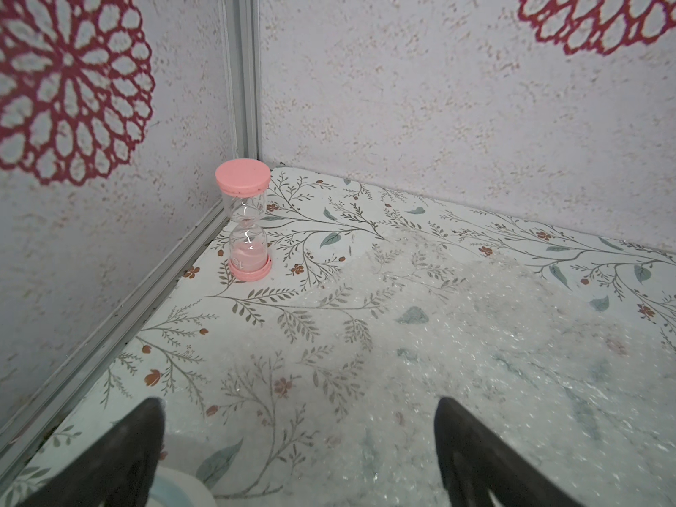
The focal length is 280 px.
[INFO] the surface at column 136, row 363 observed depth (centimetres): 19.7
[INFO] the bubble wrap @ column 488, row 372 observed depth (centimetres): 23.4
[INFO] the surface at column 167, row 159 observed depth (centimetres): 30.9
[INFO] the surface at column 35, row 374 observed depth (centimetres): 20.5
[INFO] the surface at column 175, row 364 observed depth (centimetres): 20.0
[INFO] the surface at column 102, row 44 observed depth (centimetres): 21.4
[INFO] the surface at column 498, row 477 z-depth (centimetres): 7.6
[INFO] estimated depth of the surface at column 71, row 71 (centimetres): 19.5
